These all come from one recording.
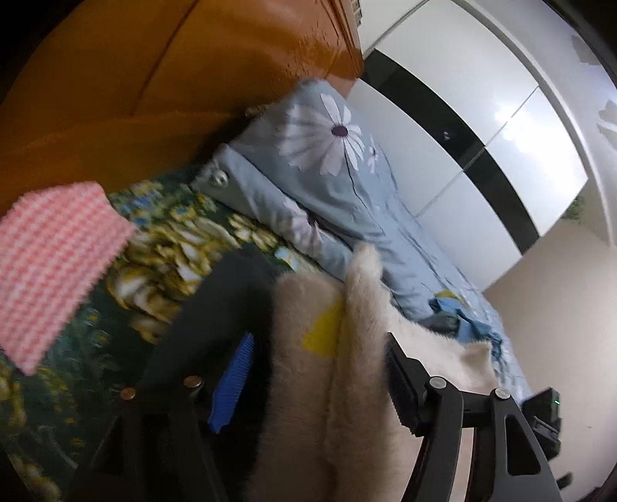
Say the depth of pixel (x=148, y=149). The estimated depth of pixel (x=148, y=149) from the camera is 9.9 inches.
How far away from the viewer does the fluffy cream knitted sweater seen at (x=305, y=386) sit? Looking through the camera, the fluffy cream knitted sweater seen at (x=305, y=386) is about 3.9 inches away.
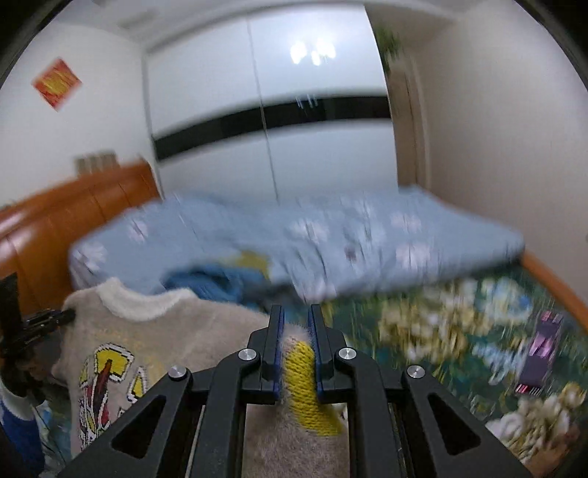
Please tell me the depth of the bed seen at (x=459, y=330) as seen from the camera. From where the picture was taken, the bed seen at (x=459, y=330) is about 15.4 inches away.
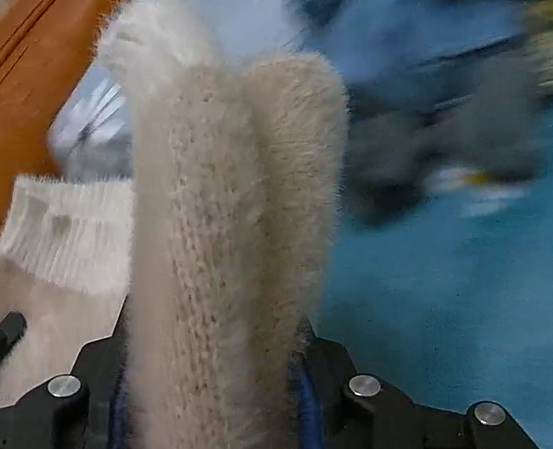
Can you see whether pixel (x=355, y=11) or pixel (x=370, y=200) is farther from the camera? Out of pixel (x=355, y=11) and pixel (x=370, y=200), the one further from the camera is pixel (x=370, y=200).
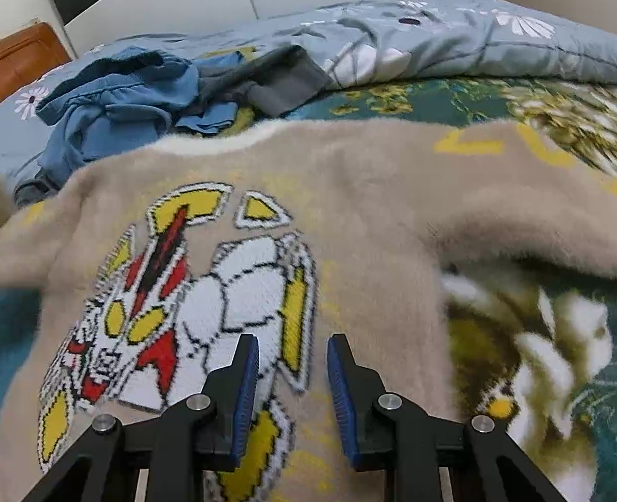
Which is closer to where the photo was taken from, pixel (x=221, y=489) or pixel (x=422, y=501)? Comparing pixel (x=221, y=489) with pixel (x=422, y=501), the nearer to the camera is pixel (x=422, y=501).
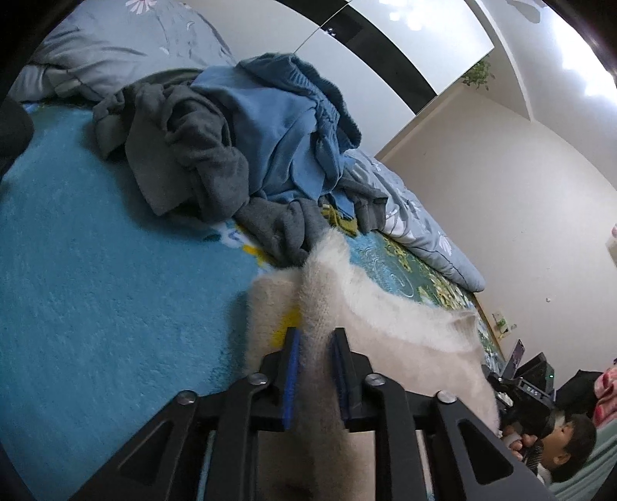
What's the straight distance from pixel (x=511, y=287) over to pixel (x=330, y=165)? Measured point to point, pixel (x=511, y=287) and pixel (x=330, y=165) are 85.6 inches apart.
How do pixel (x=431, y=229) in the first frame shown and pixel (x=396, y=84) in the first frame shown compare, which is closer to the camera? From the camera's viewpoint, the closer of pixel (x=431, y=229) in the first frame shown and pixel (x=396, y=84) in the first frame shown is pixel (x=396, y=84) in the first frame shown.
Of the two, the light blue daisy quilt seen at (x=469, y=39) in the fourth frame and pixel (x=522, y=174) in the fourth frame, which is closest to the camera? Looking at the light blue daisy quilt seen at (x=469, y=39) in the fourth frame and pixel (x=522, y=174) in the fourth frame, the camera sits closer to pixel (x=522, y=174) in the fourth frame.
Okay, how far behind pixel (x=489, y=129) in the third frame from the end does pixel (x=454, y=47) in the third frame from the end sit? The camera's distance to pixel (x=454, y=47) in the third frame from the end is greater than its distance to pixel (x=489, y=129) in the third frame from the end by 1.7 inches.
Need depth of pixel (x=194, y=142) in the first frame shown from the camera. Looking through the camera, pixel (x=194, y=142) in the first frame shown is about 13.3 inches away.
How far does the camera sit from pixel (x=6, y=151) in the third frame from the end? The camera sees pixel (x=6, y=151) in the third frame from the end at a depth of 33.3 inches.
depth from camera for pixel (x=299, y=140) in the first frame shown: The photo places pixel (x=299, y=140) in the first frame shown at a depth of 14.7 inches.
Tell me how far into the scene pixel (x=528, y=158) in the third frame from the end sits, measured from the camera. The distance from the camera to pixel (x=528, y=158) in the third frame from the end is 10.7 inches.
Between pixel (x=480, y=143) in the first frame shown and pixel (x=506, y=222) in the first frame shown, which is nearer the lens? Pixel (x=506, y=222) in the first frame shown and pixel (x=480, y=143) in the first frame shown differ in depth, and the closer of them is pixel (x=480, y=143) in the first frame shown.
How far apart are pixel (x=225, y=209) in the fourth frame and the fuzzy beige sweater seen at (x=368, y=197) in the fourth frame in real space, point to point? Measured in 3D, the distance from pixel (x=225, y=209) in the fourth frame to the fuzzy beige sweater seen at (x=368, y=197) in the fourth frame is 4.1 inches.
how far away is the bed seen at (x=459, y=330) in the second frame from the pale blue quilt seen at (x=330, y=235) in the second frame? The straight-line distance between the pale blue quilt seen at (x=330, y=235) in the second frame and the bed seen at (x=459, y=330) in the second frame is 24.7 inches.
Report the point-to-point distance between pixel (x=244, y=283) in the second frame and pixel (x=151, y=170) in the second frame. Between pixel (x=244, y=283) in the second frame and pixel (x=151, y=170) in the second frame, the distance is 69.1 inches.
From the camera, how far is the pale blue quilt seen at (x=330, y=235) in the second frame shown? The pale blue quilt seen at (x=330, y=235) in the second frame shown sits 36.2 inches from the camera.
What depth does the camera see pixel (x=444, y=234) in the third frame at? The distance from the camera to pixel (x=444, y=234) in the third frame comes out to 12.4 inches.
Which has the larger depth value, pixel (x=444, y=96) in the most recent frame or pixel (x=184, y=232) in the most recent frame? Given pixel (x=444, y=96) in the most recent frame and pixel (x=184, y=232) in the most recent frame, the farther one from the lens is pixel (x=444, y=96) in the most recent frame.
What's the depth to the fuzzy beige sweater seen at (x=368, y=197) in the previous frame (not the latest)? Seen from the camera, the fuzzy beige sweater seen at (x=368, y=197) in the previous frame (not the latest) lies at a depth of 7.3 inches.
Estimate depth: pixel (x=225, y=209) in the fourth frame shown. Relative to the camera, pixel (x=225, y=209) in the fourth frame shown sits at a depth of 8.8 inches.
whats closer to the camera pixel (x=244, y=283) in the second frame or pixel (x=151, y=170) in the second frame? Comparing pixel (x=244, y=283) in the second frame with pixel (x=151, y=170) in the second frame, the nearer to the camera is pixel (x=244, y=283) in the second frame.
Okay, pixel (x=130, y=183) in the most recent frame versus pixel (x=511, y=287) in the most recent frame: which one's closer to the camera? Between pixel (x=130, y=183) in the most recent frame and pixel (x=511, y=287) in the most recent frame, the one closer to the camera is pixel (x=130, y=183) in the most recent frame.
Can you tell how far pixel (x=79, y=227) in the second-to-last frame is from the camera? The distance from the camera to pixel (x=79, y=227) in the second-to-last frame comes out to 9.5 inches.
